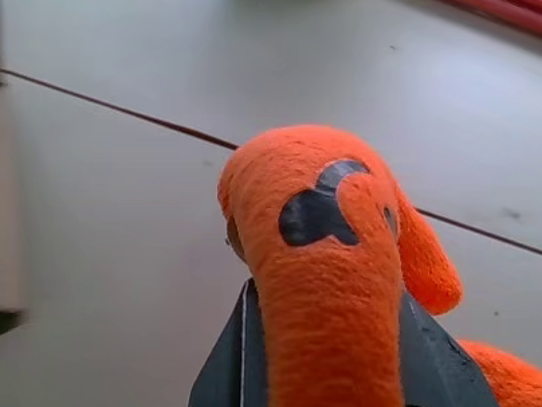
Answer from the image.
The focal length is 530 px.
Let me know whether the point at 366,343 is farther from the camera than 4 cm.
yep
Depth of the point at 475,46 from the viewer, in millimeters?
348 mm
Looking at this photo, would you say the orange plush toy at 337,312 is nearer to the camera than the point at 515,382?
yep
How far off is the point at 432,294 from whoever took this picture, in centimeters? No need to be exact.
12 cm
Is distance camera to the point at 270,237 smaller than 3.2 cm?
nope
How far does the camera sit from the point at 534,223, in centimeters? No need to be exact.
22 cm
